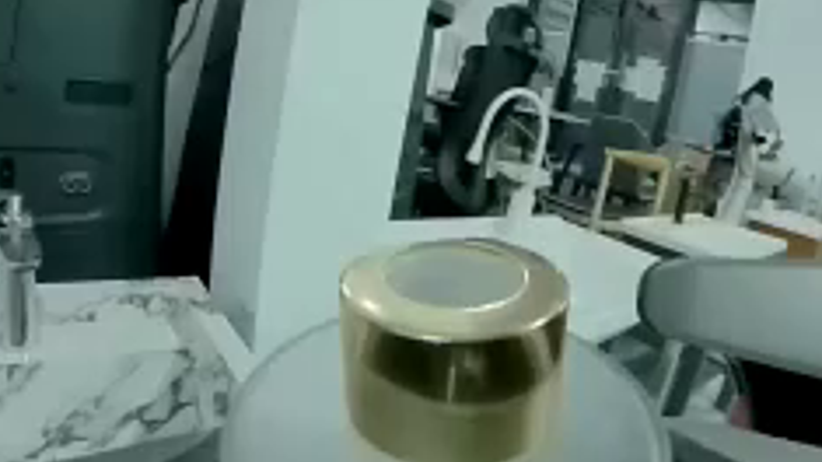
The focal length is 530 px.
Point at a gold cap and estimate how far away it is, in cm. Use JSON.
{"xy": [456, 351], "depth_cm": 5.6}
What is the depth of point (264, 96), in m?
0.737
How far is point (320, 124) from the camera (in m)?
0.729
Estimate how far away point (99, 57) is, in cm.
78.3
